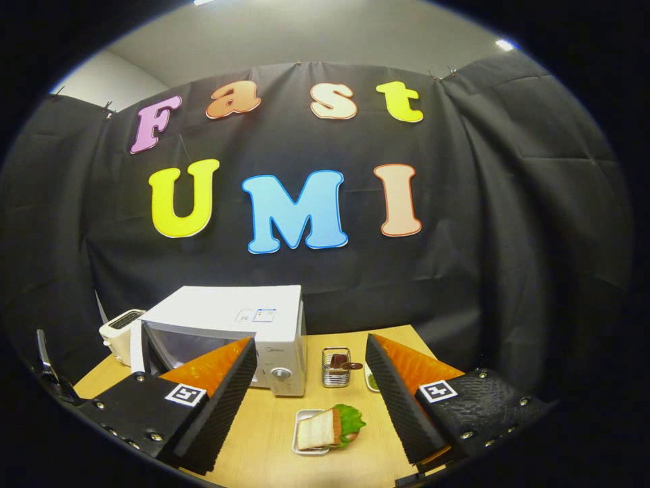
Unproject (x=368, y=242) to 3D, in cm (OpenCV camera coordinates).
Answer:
(15.9, -0.7, 77.4)

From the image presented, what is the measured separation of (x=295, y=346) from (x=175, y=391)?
0.35 m

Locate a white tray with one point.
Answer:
(315, 451)

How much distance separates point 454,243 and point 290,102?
91.6cm

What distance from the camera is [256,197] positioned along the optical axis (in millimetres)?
702

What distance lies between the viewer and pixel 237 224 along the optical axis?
2.304ft

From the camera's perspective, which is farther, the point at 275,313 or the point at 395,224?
the point at 395,224

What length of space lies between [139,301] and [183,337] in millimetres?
493

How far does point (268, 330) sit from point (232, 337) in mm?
84

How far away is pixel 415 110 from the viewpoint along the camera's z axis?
2.418 feet

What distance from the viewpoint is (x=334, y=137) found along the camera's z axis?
717mm

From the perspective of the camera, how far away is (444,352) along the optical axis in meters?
0.75

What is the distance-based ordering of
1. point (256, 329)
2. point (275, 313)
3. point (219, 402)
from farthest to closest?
point (275, 313), point (256, 329), point (219, 402)

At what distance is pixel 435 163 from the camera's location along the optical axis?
77.2 cm

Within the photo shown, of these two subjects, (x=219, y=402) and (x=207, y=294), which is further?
(x=207, y=294)

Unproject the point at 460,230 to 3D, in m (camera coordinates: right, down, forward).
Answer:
(0.562, -0.068, 0.773)

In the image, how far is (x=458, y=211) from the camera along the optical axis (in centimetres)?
76.9

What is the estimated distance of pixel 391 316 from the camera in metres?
0.81
